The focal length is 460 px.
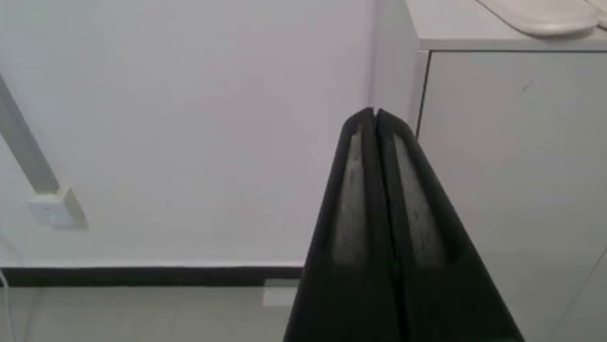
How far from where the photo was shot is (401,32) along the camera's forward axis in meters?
0.345

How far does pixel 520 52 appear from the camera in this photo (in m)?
0.286

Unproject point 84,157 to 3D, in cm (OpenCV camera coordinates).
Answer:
(-31.5, -2.0, 68.3)

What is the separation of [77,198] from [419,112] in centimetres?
61.2

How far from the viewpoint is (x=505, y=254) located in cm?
44.4

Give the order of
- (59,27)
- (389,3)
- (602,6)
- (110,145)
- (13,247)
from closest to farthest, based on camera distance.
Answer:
(602,6) → (389,3) → (59,27) → (110,145) → (13,247)

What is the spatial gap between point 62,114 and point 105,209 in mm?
188

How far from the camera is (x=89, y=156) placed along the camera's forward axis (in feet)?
2.233

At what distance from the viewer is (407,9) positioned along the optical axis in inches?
12.38

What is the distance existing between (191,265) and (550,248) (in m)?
0.619

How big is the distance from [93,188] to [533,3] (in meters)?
0.660

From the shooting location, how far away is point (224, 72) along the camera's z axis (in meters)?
0.579

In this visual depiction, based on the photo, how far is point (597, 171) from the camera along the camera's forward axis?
36.3 centimetres

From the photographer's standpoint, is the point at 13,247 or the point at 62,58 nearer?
the point at 62,58

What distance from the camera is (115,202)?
2.452ft

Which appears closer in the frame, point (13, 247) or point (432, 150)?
point (432, 150)

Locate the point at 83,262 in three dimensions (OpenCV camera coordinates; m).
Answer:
(-0.393, 0.163, 0.856)

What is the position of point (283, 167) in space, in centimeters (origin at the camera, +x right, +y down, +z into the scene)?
(-2.8, -0.6, 68.7)

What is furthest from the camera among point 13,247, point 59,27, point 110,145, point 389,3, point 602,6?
point 13,247

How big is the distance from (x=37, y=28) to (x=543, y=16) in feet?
1.781

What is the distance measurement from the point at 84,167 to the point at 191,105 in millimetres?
207

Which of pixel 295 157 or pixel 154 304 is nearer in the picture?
pixel 295 157

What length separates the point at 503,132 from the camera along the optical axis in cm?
33.1
